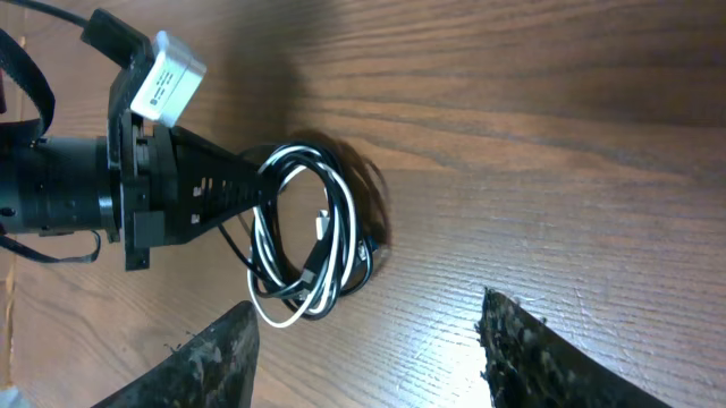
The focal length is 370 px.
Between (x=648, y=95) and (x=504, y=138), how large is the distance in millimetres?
64

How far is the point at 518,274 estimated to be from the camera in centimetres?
19.3

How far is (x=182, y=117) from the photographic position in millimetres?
377

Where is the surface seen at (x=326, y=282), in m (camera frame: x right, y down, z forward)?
(-0.022, 0.053, 0.240)

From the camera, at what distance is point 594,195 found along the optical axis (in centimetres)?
17.4

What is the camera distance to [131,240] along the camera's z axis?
0.674 feet

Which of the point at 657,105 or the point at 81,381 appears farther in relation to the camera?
the point at 81,381

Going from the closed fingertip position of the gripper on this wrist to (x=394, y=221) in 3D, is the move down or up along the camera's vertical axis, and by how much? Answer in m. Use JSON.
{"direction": "up", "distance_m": 0.022}

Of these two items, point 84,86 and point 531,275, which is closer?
point 531,275

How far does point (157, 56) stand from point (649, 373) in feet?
0.918

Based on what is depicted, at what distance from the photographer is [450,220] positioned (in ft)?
0.705

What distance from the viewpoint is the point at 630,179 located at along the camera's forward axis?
0.167m

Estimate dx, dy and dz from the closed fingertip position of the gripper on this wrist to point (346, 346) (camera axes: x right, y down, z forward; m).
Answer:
(-0.009, 0.066, 0.162)

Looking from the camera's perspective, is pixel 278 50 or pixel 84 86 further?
pixel 84 86

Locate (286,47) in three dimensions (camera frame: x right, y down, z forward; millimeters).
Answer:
(-58, -124, 293)

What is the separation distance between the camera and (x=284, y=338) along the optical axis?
291 mm

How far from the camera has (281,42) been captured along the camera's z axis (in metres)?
0.296

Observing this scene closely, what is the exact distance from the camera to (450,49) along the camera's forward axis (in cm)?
21.6

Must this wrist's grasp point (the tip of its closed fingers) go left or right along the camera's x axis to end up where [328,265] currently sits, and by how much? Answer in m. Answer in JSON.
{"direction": "left", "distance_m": 0.020}

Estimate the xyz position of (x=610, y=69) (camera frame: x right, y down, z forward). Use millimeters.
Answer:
(118, -62, 172)

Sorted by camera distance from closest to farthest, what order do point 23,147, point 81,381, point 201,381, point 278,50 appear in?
point 201,381 < point 23,147 < point 278,50 < point 81,381

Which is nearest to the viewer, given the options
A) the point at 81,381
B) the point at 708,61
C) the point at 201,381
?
the point at 201,381

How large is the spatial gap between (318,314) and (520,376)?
19.5cm

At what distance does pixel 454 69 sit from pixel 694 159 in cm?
12.1

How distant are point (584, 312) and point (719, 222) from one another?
0.065 m

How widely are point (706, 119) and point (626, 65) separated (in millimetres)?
39

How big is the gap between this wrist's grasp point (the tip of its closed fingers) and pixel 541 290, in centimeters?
13.2
